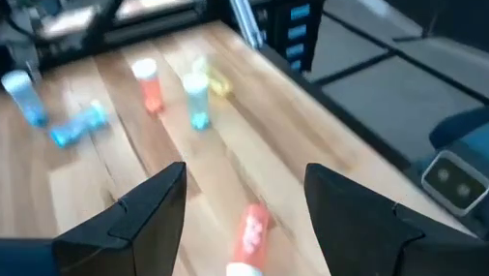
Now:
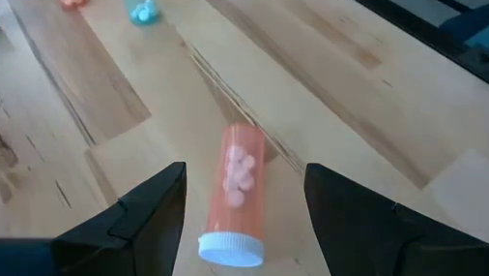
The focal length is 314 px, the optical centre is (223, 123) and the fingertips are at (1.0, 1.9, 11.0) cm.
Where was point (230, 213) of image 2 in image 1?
[245, 255]
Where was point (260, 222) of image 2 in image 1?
[262, 263]
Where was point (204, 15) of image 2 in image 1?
[239, 126]
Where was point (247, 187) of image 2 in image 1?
[256, 242]
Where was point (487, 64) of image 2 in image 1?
[420, 177]
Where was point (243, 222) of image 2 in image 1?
[252, 261]
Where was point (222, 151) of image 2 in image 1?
[243, 220]
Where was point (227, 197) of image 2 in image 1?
[244, 246]
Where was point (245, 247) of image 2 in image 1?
[253, 274]
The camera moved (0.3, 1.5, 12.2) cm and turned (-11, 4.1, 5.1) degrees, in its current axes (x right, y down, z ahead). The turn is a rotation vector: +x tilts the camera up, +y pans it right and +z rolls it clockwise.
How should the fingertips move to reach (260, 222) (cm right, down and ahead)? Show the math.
In image 1: (262, 263)
Lens distortion: small, but the shift is too small to rely on once the turn is undone
Depth ~ 13.6 cm
Right of the camera = (x - centre x) * depth / focal length = (260 - 223) * 13.6 / 314 = 1.6 cm
Down from the camera = (y - centre y) * depth / focal length = (222 - 123) * 13.6 / 314 = 4.3 cm
From the fingertips = (right, down, depth) - fingertips = (1.6, 4.3, 13.6) - (1.0, 1.9, 11.0) = (0.6, 2.4, 2.6) cm
Between the fingers? no
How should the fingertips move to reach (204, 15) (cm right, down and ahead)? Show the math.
In image 1: (239, 126)
Lens distortion: small
Without the rotation = (239, 126) rotated by (11, -4.1, -5.1) degrees = (214, 65)
Parallax in y = 65 - 15 = 50 px
Pixels from centre = 65 - 123 = -58 px
Depth = (focal length * move down - pixels from centre * move ahead) / parallax = (314 * 1.5 - (-58) * 12.2) / 50 = (471 - (-707.6)) / 50 = 1178.6 / 50 = 23.6 cm
Right of the camera = (x - centre x) * depth / focal length = (204 - 223) * 23.6 / 314 = -1.4 cm
Down from the camera = (y - centre y) * depth / focal length = (15 - 123) * 23.6 / 314 = -8.1 cm
From the fingertips = (right, down, depth) - fingertips = (-1.4, -8.1, 23.6) - (1.0, 1.9, 11.0) = (-2.4, -10.0, 12.6) cm
Between the fingers? no
